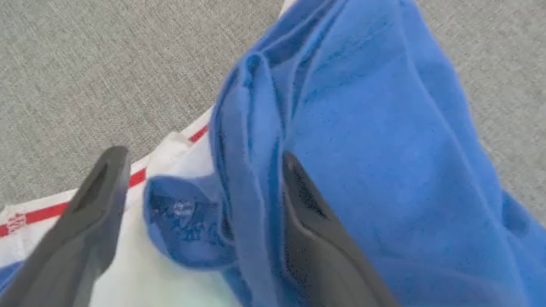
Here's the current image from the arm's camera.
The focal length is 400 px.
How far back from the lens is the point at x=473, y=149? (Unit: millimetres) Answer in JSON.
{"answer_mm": 146}

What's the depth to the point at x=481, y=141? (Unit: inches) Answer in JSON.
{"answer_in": 6.2}

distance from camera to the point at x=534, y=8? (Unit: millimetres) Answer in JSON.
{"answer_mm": 172}

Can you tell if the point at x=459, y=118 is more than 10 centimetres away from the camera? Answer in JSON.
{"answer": true}

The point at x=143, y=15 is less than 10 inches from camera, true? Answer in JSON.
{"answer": true}

